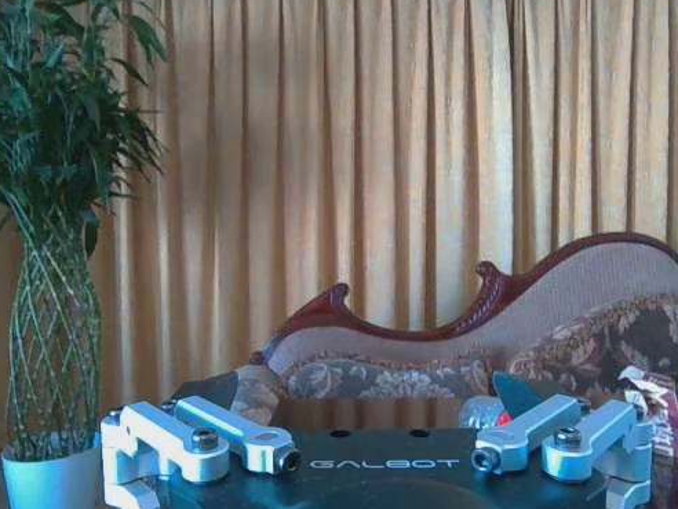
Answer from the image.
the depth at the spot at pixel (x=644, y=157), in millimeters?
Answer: 2612 mm
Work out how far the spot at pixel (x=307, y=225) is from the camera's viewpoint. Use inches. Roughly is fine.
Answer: 103 in
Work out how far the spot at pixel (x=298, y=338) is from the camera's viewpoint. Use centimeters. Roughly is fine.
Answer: 201 cm
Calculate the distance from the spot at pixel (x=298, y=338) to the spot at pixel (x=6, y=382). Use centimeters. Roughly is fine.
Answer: 156 cm
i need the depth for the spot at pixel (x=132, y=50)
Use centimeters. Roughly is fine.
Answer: 257 cm
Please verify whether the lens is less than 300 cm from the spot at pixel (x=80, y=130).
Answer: yes
